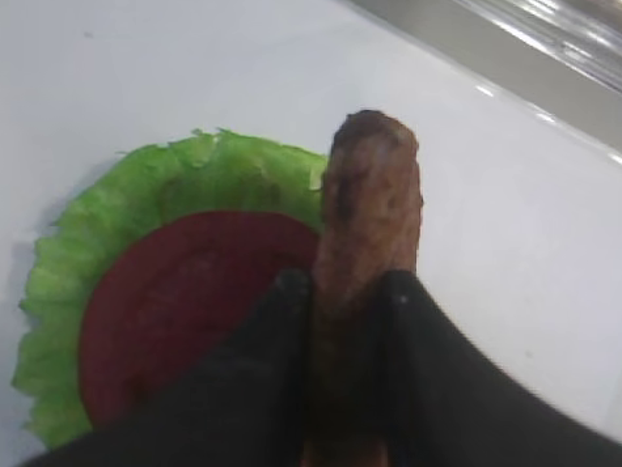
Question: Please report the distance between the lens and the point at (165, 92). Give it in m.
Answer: 0.224

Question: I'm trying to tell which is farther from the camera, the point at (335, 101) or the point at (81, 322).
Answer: point at (335, 101)

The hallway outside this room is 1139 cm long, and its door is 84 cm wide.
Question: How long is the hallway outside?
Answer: 1139 cm

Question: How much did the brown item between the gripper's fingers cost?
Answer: The photo can't tell me what it cost.

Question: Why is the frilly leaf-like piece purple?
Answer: It isn't purple; it's green.

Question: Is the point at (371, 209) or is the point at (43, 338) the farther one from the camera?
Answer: point at (43, 338)

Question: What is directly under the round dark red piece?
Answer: A frilly green leaf-like piece

